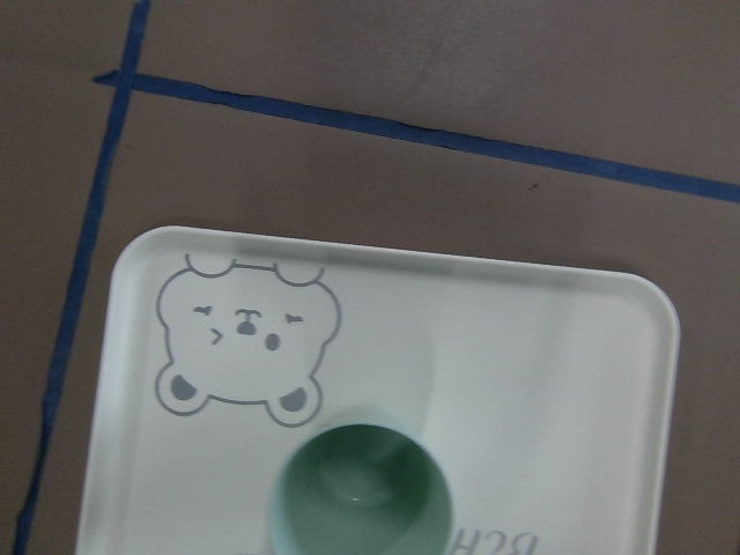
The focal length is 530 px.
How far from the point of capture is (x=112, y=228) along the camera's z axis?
0.303 m

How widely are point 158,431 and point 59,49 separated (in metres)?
0.226

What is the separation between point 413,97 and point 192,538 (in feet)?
0.906

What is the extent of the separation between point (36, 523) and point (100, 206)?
7.13 inches

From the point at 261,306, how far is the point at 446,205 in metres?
0.119

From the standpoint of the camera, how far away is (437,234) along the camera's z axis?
30.3 centimetres

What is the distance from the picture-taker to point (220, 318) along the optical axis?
0.299 meters

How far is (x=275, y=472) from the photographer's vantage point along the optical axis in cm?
29.7

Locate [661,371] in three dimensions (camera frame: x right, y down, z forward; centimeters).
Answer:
(16.2, 5.3, 29.7)

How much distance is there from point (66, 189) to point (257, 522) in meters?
0.216

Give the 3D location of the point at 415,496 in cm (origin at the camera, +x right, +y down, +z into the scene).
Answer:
(2.4, 12.2, 29.5)

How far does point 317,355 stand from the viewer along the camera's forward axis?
299 mm

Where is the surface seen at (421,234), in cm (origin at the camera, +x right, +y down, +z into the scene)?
(2.8, -2.4, 30.3)

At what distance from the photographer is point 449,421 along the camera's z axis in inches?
11.76

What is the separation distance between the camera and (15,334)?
0.988 ft

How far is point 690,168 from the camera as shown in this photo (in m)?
0.305

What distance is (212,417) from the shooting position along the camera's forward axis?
0.297 metres

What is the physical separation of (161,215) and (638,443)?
11.69 inches
